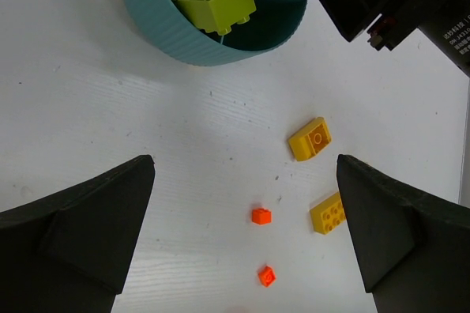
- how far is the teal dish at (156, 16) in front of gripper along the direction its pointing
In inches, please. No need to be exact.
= 5
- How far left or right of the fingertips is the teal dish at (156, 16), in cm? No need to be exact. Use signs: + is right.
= -6
